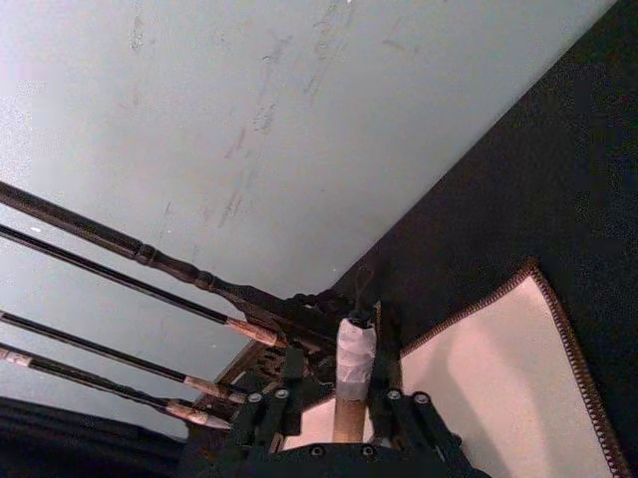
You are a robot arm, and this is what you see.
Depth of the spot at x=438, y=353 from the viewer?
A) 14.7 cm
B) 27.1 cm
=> B
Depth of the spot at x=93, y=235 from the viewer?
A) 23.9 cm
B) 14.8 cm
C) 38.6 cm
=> A
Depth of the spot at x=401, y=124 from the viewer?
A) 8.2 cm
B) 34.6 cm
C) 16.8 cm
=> B
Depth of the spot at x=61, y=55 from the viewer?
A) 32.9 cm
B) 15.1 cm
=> A
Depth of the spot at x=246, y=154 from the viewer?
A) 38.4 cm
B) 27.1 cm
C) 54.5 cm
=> A
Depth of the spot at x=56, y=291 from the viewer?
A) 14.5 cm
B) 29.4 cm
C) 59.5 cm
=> C
